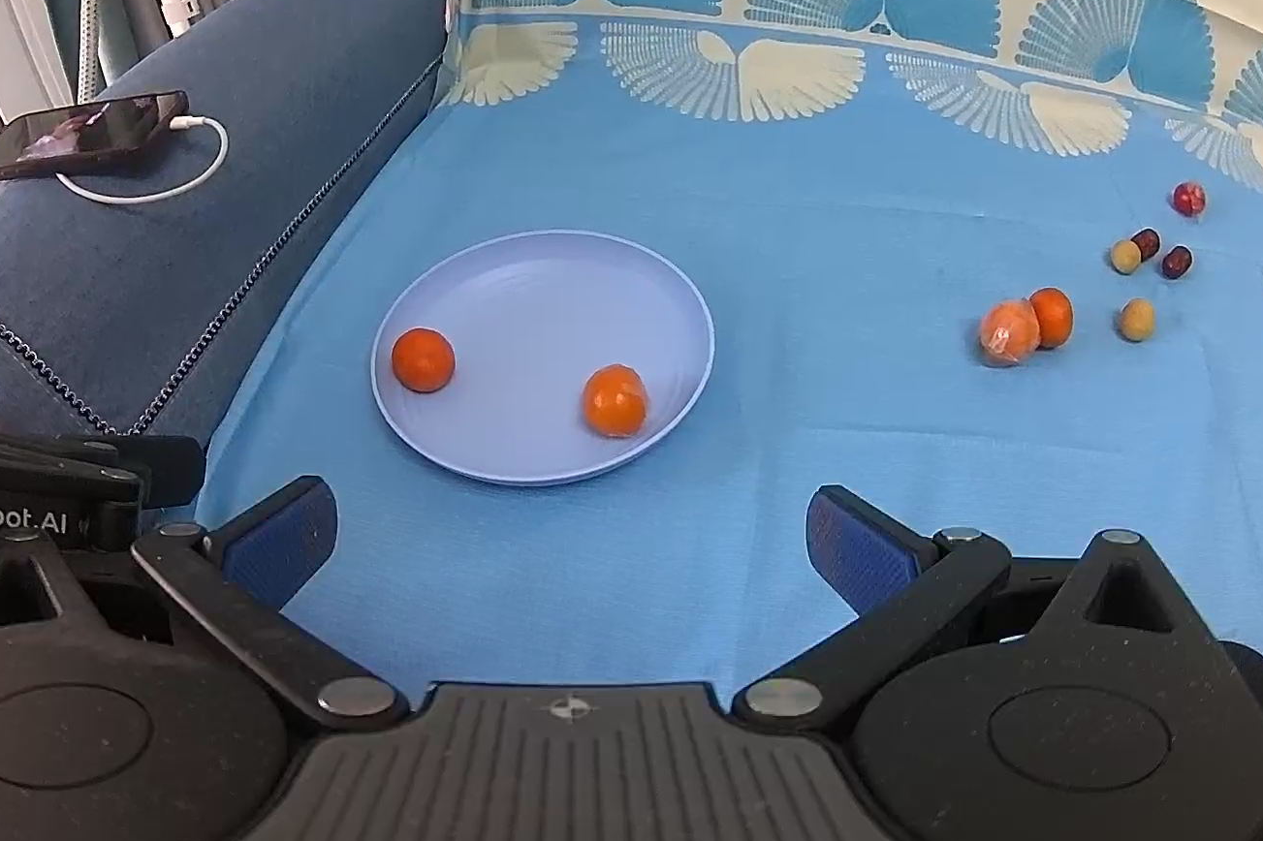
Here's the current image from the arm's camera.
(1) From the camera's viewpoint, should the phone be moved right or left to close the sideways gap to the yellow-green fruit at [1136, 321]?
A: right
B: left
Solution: A
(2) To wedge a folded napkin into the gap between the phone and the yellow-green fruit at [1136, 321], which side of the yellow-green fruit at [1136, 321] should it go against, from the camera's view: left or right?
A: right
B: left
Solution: B
